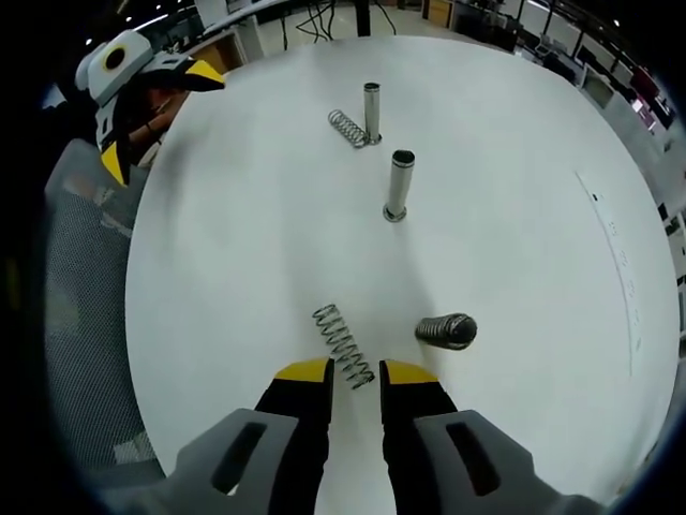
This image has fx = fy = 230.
Tell me the distance from the viewpoint to the spot at (x=488, y=161).
Answer: About 17.1cm
What is the depth value of the spot at (x=478, y=192)?
Answer: About 16.0cm
How much deeper does the spot at (x=159, y=265) sit in the image than the loose spring @ (x=338, y=339)?
Answer: About 2.7cm
Please tell me the depth of the spot at (x=443, y=128) as seen from the camera.
Answer: About 18.6cm
What's the camera's distance to the spot at (x=226, y=340)?
Answer: About 13.7cm
I want to know how far the spot at (x=527, y=137) is from the camera.
Answer: About 18.4cm
